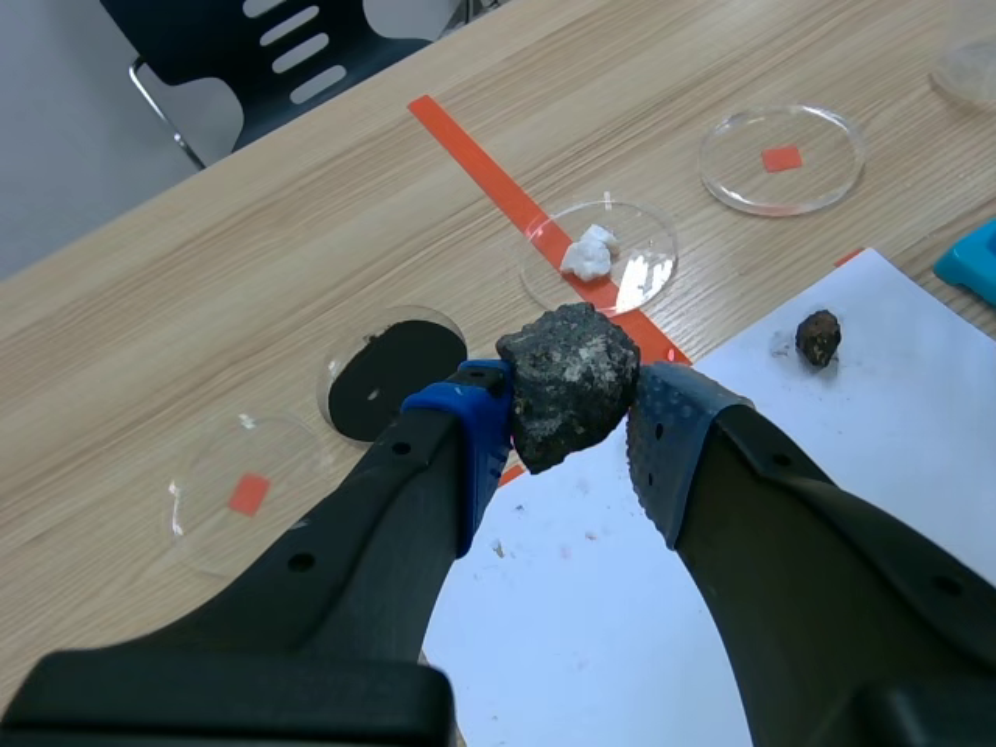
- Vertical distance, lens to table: 279 millimeters.
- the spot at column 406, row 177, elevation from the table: 0 millimeters.
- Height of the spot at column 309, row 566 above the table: 208 millimeters.
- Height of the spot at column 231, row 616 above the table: 215 millimeters.
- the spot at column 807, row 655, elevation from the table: 181 millimeters.
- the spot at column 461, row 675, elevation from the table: 0 millimeters.
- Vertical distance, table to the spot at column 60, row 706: 234 millimeters.
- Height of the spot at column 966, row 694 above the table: 215 millimeters.
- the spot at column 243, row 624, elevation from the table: 216 millimeters.
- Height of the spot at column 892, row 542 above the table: 195 millimeters.
